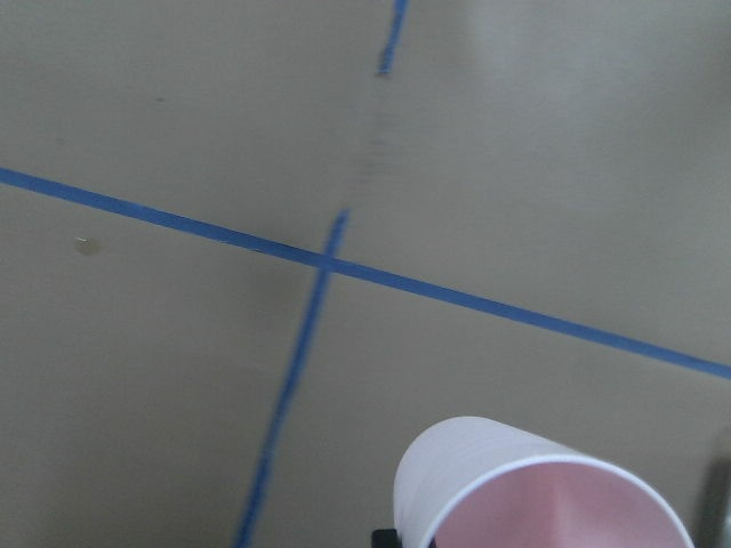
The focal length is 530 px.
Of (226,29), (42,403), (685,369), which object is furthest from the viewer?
(685,369)

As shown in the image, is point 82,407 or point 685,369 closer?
point 82,407

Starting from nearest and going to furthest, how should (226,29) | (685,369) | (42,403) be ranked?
(42,403) → (226,29) → (685,369)

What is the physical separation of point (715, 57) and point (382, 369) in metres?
0.39

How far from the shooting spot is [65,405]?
1.158 feet

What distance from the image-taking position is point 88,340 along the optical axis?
1.173ft

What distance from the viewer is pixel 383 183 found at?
15.58 inches

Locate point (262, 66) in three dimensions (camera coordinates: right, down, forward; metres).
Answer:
(-0.076, -0.153, 0.387)

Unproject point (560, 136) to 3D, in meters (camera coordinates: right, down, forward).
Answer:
(0.154, -0.111, 0.421)

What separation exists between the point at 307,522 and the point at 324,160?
0.26 m

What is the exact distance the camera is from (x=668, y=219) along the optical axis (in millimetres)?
430

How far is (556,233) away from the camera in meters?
0.41

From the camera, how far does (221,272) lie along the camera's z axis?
0.37 m

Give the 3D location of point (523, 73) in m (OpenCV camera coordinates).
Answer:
(0.124, -0.161, 0.419)

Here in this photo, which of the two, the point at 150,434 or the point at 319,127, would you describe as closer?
the point at 150,434

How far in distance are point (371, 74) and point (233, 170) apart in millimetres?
126

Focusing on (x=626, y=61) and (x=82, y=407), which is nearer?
(x=82, y=407)

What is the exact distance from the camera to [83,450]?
13.89 inches

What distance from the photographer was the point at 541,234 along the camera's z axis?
413mm

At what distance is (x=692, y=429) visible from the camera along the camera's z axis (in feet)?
1.39

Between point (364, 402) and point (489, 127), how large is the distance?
23.0 centimetres

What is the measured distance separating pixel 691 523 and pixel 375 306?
0.30m

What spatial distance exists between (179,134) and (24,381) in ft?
0.64
